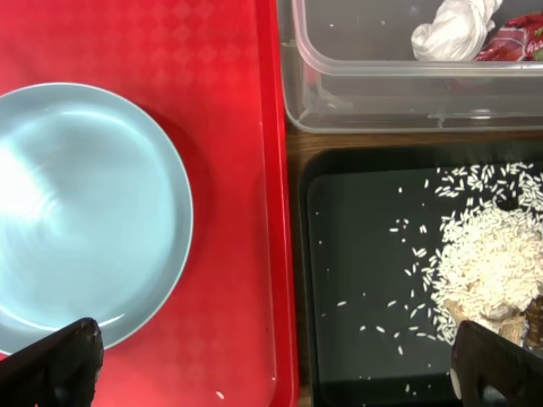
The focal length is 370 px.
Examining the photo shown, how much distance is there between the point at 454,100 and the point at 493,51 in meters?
0.073

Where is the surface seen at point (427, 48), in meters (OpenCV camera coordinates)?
(0.104, -0.104, 0.242)

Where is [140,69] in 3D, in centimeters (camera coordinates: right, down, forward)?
(-9.7, -10.0, 27.4)

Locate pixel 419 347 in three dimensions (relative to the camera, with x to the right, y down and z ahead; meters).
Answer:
(0.103, 0.101, 0.254)

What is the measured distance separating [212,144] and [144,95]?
0.205 feet

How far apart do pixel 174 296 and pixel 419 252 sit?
0.576 feet

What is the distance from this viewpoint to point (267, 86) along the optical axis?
268mm

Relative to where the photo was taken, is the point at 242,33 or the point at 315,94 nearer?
the point at 315,94

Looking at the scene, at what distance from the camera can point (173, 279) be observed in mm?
242

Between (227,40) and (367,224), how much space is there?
17.2 centimetres

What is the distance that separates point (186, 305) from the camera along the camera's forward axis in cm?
25.6

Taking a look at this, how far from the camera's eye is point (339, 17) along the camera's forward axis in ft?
0.910

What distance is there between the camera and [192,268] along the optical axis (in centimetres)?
25.9

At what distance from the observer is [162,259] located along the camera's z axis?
25.9cm

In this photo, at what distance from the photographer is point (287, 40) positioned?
26.8 centimetres

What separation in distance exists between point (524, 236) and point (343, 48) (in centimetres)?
19.1

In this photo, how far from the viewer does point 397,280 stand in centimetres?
25.9

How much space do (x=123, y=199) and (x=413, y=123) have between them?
0.707 ft

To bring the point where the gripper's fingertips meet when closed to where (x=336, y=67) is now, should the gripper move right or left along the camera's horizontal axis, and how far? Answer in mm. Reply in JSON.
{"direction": "right", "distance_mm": 29}

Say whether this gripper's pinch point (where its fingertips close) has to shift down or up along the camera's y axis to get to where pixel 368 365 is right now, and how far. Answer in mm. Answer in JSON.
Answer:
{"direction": "down", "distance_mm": 78}

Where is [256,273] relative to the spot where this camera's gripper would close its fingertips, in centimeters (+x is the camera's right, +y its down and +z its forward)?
(-1.2, 1.4, 16.4)

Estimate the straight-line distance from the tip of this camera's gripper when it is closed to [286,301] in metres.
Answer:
0.151

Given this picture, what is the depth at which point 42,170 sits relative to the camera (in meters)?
0.264

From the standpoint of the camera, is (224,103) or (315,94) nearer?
(315,94)
